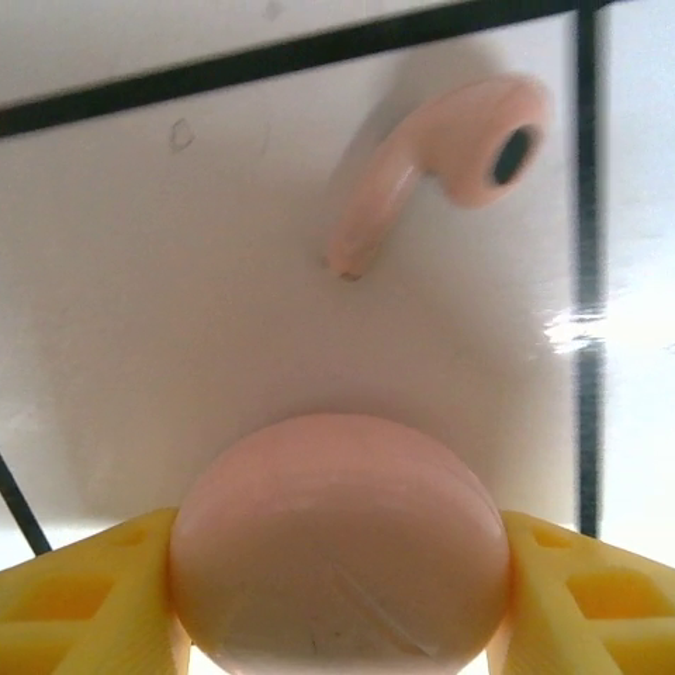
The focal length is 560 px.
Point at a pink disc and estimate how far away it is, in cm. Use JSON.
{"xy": [339, 521], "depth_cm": 6.7}
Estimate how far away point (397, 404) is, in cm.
8.9
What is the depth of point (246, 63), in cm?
6.8
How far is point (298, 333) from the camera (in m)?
0.084
